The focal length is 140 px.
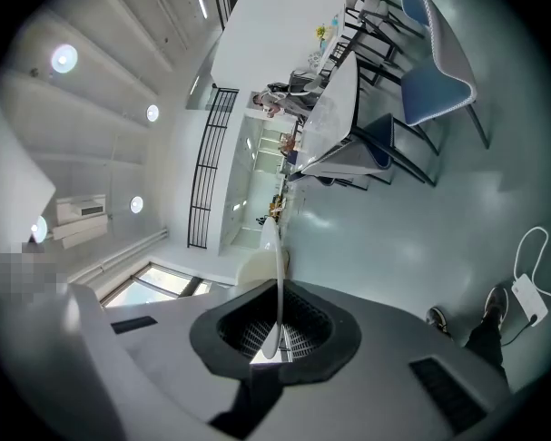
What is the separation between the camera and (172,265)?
387.8cm

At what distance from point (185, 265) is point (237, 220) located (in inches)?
137.04

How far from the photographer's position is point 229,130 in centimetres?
417.4

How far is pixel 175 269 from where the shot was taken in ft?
12.93

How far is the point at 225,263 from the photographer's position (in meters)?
4.75

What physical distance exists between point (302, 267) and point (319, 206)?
1.27 metres

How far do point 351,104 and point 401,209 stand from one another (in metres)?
0.82

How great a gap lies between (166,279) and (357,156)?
554.7 cm

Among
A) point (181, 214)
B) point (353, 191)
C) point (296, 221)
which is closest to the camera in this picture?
point (353, 191)

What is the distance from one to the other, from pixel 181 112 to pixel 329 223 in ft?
21.40

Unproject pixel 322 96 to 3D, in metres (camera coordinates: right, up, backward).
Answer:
(0.381, 1.008, -0.846)

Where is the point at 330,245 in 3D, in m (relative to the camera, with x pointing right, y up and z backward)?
(0.768, -0.353, -1.828)

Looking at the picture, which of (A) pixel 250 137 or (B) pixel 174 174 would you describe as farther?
(A) pixel 250 137

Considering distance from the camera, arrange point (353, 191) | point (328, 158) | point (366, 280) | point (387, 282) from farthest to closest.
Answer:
point (353, 191) → point (366, 280) → point (387, 282) → point (328, 158)

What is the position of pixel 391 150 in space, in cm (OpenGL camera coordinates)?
(57.1, 34.0, -50.3)

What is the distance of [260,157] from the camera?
298.65 inches

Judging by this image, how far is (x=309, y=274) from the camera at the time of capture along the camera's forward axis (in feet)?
7.60

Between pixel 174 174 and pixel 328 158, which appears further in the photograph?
pixel 174 174

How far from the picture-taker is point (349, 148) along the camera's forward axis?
20.54 inches

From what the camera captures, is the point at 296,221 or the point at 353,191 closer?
the point at 353,191

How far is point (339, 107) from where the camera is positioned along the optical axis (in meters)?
0.54

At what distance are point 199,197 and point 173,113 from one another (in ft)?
11.85

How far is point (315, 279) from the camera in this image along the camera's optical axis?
6.673ft
